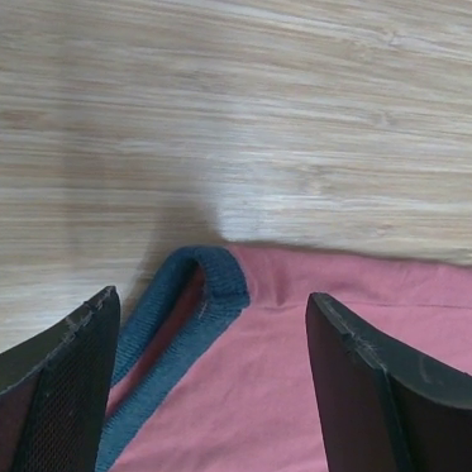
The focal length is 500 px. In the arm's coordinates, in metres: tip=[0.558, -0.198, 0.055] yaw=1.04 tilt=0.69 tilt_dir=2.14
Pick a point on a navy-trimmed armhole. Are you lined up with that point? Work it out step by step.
Navy-trimmed armhole: pixel (224, 298)
Where the gripper would land, going straight down: (194, 275)
Error right in the picture ≈ 0.009 m
Error up in the picture ≈ -0.007 m
Picture right, in the arm's axes = (cos(yaw), sin(yaw)) = (cos(1.04), sin(1.04)) = (0.506, 0.862)
Picture up, in the arm's axes = (-sin(yaw), cos(yaw)) = (-0.862, 0.506)
Move = error right × picture right + error up × picture up = 0.009 × (0.506, 0.862) + (-0.007) × (-0.862, 0.506) = (0.011, 0.004) m
Goal = tip + move = (0.558, -0.198) + (0.011, 0.004) = (0.569, -0.194) m
Length of the move = √(0.011² + 0.004²) = 0.012 m
Lined up (within 0.02 m)? 0.012 < 0.02, so yes
